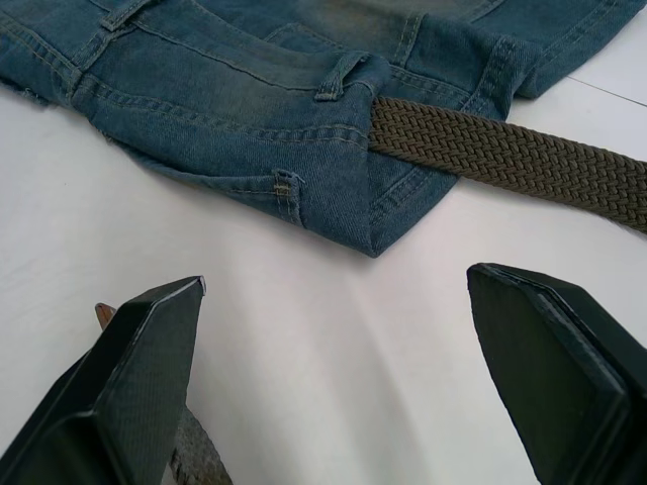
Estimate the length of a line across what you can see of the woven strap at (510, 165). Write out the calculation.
Real size ≈ 3.4 cm
Edge pixels: (504, 188), (522, 127)
Apparent size = √((522 − 504)² + (188 − 127)²) = 64 px
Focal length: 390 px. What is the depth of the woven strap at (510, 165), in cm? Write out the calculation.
Distance = focal length × real size ÷ apparent size = 390 × 3.4 ÷ 64 = 20.7 cm
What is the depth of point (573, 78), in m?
0.272
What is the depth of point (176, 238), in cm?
21.0
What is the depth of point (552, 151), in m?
0.208
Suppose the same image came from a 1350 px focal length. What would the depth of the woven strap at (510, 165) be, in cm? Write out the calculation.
Distance = focal length × real size ÷ apparent size = 1350 × 3.4 ÷ 64 = 71.7 cm
